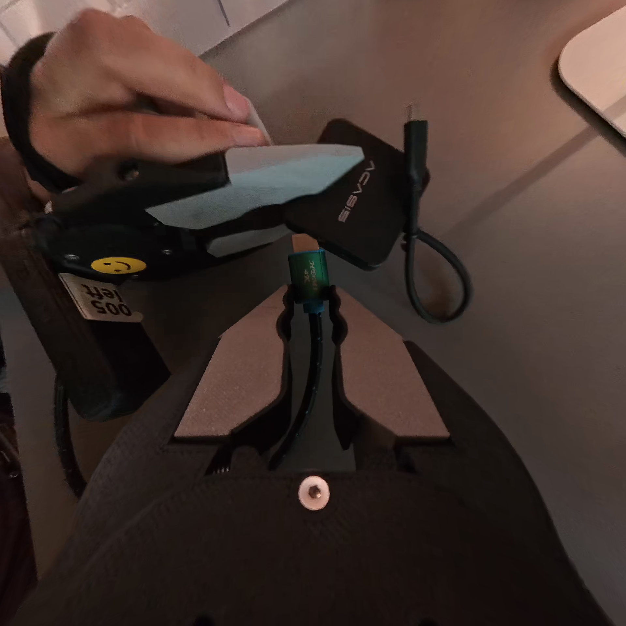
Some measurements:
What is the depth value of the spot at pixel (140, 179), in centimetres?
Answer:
~10.2 cm
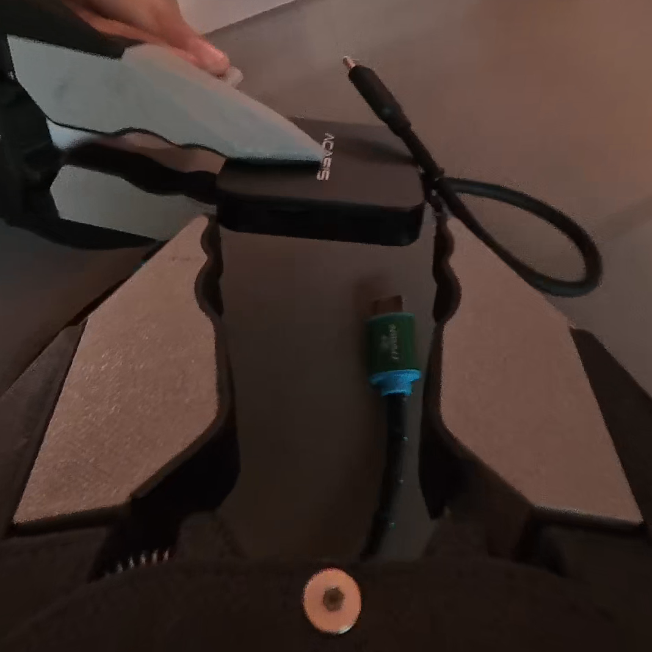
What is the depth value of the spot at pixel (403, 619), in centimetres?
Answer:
~5.3 cm
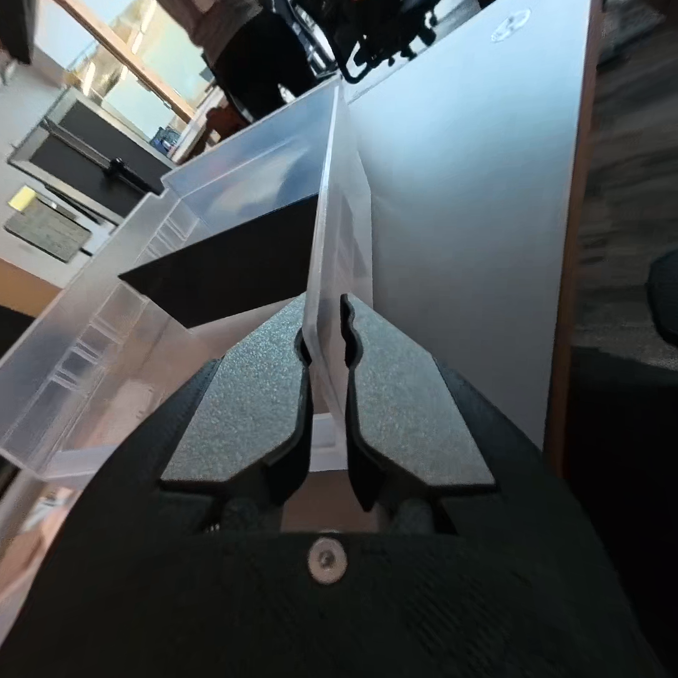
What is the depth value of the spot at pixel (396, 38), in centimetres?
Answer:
~157.3 cm
